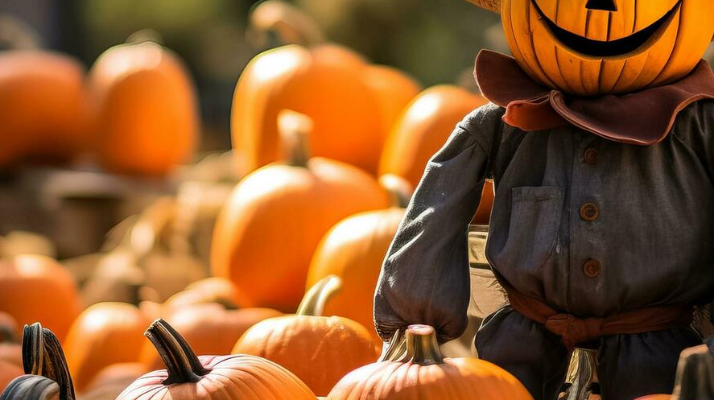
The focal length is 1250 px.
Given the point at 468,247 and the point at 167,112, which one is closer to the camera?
the point at 468,247

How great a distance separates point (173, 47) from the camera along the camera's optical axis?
29.8 m

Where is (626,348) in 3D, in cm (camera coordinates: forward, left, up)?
(243, -51, -28)

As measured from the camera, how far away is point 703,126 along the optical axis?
2.42 metres

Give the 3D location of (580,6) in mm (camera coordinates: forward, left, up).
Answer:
(2352, -414, 359)

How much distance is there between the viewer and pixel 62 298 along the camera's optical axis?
398 centimetres

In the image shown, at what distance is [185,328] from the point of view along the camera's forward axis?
3.26 meters

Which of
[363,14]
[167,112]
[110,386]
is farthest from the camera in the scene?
[363,14]

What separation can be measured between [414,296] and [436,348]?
269mm

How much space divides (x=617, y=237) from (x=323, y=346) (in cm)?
72

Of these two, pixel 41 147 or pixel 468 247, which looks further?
pixel 41 147

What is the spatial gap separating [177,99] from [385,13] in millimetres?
13312

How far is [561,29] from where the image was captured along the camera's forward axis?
94.8 inches

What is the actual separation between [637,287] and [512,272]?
235 mm

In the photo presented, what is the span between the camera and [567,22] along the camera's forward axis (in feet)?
7.78

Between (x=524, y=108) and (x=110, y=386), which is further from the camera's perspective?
(x=110, y=386)

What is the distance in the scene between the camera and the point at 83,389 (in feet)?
11.7

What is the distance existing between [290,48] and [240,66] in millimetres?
23287

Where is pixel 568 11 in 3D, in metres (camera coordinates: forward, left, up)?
(2.36, -0.39, 0.35)

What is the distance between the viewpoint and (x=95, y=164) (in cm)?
652

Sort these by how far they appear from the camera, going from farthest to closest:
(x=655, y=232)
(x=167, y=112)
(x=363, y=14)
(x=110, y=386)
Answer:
(x=363, y=14)
(x=167, y=112)
(x=110, y=386)
(x=655, y=232)

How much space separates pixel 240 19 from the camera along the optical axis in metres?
30.3

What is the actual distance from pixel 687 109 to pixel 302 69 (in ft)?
7.04
